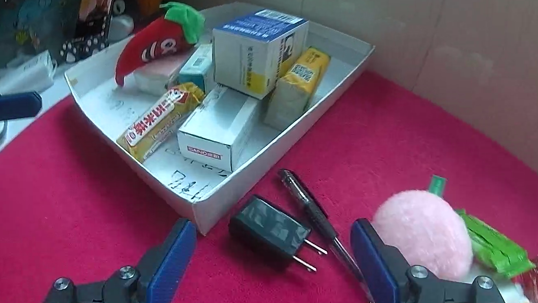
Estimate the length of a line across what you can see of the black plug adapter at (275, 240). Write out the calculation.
True size ≈ 2.8 cm
Endpoints: (265, 257), (291, 216)
Size in the image = √((291 - 265)² + (257 - 216)²) = 49 px
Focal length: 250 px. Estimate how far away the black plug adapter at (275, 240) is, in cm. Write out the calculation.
Distance = focal length × true size / size in the image = 250 × 2.8 / 49 = 14.3 cm
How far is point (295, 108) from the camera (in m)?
0.193
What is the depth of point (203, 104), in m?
0.188
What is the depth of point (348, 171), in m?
0.196
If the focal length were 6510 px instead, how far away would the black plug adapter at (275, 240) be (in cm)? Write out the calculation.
Distance = focal length × true size / size in the image = 6510 × 2.8 / 49 = 372.0 cm
